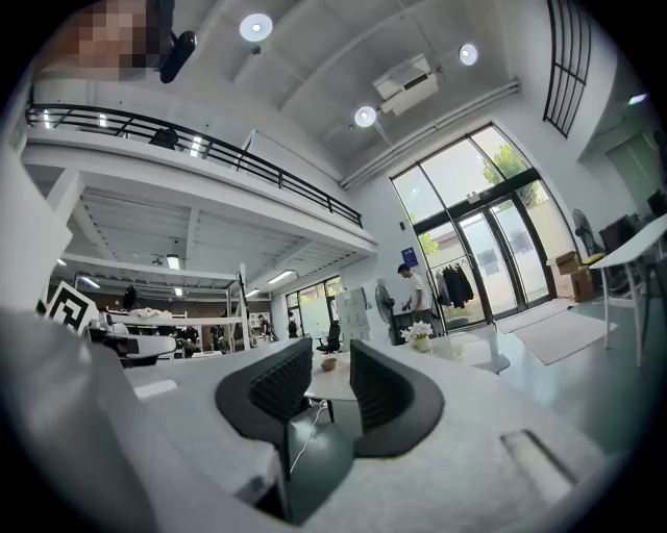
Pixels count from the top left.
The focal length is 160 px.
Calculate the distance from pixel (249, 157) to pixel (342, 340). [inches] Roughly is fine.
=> 189
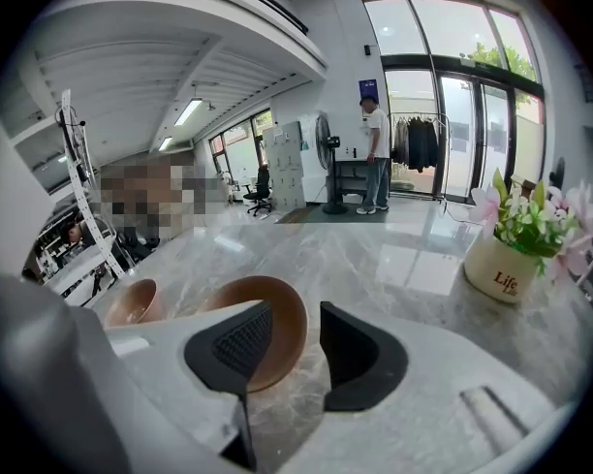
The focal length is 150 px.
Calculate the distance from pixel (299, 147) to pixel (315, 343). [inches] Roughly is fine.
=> 116
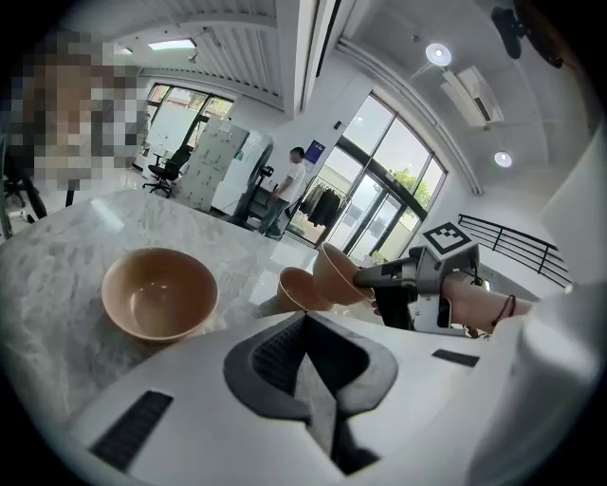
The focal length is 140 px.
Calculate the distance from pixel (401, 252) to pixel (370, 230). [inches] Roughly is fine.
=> 59
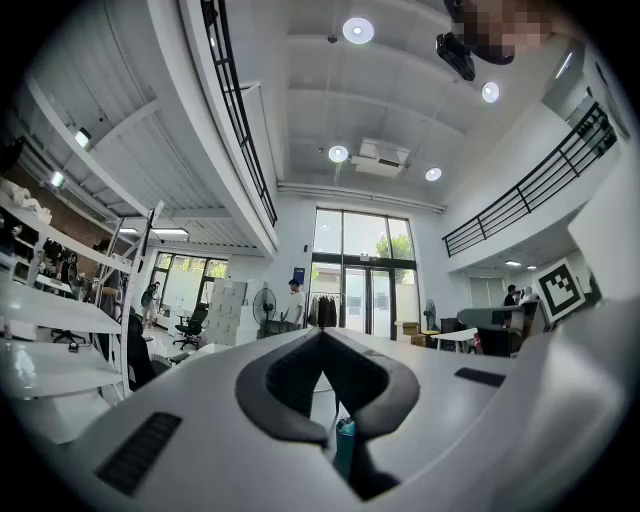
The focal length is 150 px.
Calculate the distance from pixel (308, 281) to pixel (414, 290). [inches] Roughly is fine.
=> 137
